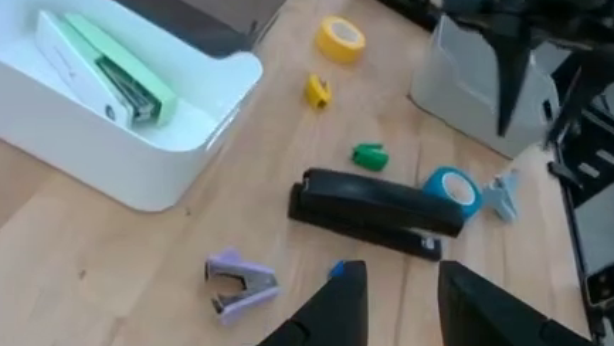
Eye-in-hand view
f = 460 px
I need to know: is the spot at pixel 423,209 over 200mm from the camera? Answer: yes
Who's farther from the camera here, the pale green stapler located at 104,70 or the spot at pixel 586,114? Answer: the spot at pixel 586,114
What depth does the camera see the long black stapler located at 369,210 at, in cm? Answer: 38.6cm
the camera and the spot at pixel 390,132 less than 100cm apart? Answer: yes
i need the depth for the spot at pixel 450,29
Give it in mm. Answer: 640mm
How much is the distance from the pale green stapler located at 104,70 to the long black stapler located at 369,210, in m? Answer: 0.236m
